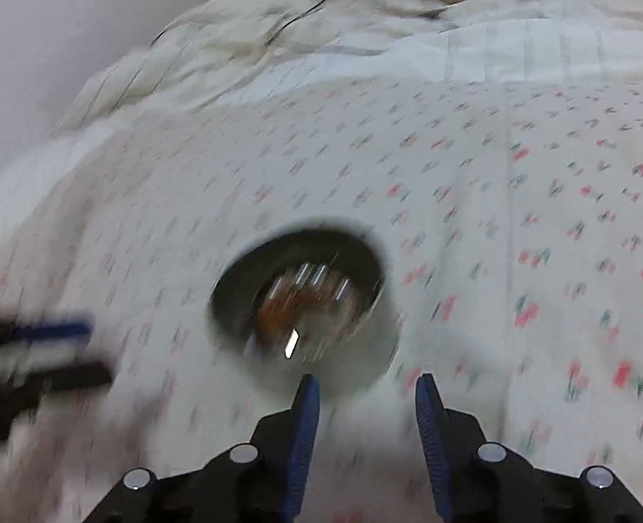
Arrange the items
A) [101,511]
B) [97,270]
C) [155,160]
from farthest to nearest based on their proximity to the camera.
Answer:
1. [155,160]
2. [97,270]
3. [101,511]

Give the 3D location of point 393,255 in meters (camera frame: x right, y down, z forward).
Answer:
(0.047, -0.004, 0.235)

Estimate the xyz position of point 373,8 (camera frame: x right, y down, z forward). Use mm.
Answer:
(95, -583, 672)

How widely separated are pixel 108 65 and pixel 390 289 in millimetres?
851

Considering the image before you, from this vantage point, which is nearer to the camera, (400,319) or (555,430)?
(555,430)

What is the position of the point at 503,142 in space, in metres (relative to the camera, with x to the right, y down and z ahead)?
(0.149, -0.104, 0.264)

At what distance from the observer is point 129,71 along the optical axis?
573 millimetres

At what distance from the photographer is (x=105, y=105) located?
576 mm

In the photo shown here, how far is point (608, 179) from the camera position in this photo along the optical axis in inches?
8.08

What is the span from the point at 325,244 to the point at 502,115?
21.4cm

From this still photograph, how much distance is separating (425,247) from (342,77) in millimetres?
356

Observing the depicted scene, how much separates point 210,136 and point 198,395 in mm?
412

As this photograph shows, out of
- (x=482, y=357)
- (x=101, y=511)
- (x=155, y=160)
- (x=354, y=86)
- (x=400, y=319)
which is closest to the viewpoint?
(x=101, y=511)

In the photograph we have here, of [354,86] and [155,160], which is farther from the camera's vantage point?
[155,160]

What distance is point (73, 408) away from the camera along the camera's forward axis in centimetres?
23.1

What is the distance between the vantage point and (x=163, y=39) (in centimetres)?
64.4

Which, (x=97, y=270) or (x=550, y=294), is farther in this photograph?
(x=97, y=270)

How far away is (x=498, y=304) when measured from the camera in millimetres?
171

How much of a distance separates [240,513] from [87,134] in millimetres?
691

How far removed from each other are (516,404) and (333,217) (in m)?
0.195

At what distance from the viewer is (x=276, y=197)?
31.2 cm

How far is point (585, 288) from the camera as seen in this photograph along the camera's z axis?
0.157 m

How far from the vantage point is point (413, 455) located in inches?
5.37
